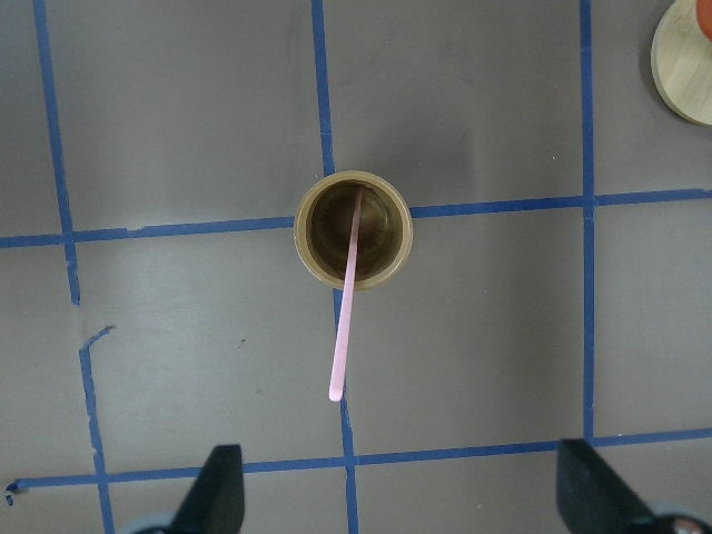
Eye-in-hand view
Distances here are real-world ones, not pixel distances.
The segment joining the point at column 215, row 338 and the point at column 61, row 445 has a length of 18.8 centimetres.
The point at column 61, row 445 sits 50.1 centimetres from the camera.
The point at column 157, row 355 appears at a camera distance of 49.2 centimetres.
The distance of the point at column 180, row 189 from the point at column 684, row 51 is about 47.0 centimetres.
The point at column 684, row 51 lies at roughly 45.5 centimetres from the camera.
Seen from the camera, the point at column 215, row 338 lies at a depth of 49.1 centimetres.
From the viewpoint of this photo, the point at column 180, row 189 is 47.2 centimetres away.
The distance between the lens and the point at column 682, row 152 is 47.7 centimetres.
